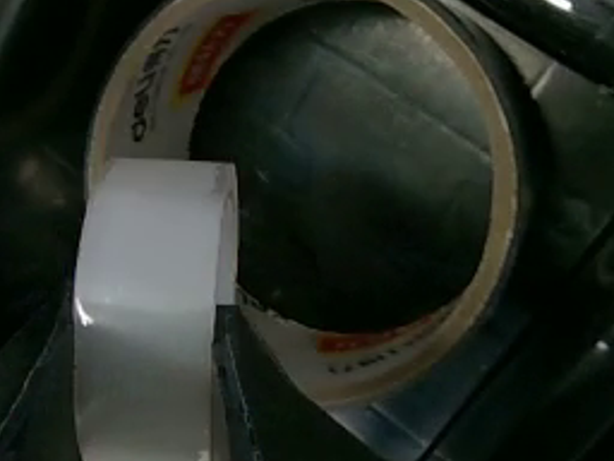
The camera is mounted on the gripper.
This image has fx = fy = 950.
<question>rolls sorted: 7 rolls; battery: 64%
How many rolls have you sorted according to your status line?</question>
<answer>7 rolls</answer>
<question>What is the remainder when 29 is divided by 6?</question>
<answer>The remainder is 5.</answer>
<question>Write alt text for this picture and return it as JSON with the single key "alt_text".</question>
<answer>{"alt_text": "Dim close-up of a tape roll with a printed cardboard core, partly covered by a shiny whitish band."}</answer>
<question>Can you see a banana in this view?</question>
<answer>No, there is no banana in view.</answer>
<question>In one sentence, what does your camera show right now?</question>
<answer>A close-up, dim view shows a large roll of tape with a cardboard core and printed lettering inside it, with a glossy whitish band in front and dark surfaces around.</answer>
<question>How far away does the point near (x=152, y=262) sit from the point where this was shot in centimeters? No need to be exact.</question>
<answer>The camera is 13 centimeters from the point near (x=152, y=262).</answer>
